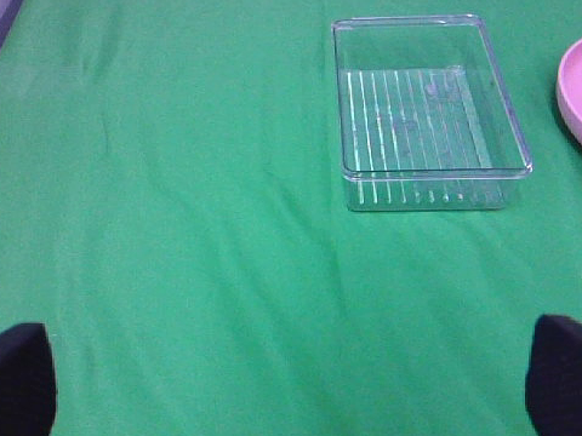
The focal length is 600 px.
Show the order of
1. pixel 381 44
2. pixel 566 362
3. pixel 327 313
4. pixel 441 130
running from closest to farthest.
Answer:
1. pixel 566 362
2. pixel 327 313
3. pixel 441 130
4. pixel 381 44

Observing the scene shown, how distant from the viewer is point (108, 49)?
595 millimetres

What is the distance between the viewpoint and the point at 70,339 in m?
0.397

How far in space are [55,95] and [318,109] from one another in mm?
243

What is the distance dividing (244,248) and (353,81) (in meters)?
0.212

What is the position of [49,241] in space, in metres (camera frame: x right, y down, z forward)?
(-0.180, 0.017, 0.448)

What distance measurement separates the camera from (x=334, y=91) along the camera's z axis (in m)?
0.549

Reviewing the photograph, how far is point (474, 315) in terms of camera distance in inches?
15.90

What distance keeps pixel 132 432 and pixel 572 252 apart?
321 millimetres

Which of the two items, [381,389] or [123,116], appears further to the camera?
[123,116]

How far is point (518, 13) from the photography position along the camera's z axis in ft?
2.030

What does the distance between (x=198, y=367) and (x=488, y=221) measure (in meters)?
0.237

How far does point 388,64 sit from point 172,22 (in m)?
0.231

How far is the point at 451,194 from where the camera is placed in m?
0.460

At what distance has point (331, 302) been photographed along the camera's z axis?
16.20 inches

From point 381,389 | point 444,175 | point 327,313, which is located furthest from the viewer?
point 444,175

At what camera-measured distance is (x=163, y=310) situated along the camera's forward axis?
410 millimetres

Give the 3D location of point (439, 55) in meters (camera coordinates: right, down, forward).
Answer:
(0.140, -0.154, 0.564)

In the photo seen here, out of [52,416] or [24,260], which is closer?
[52,416]

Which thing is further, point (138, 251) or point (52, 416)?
point (138, 251)

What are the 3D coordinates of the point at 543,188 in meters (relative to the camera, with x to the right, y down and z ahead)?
(0.198, -0.023, 0.472)

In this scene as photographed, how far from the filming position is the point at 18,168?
49.6cm
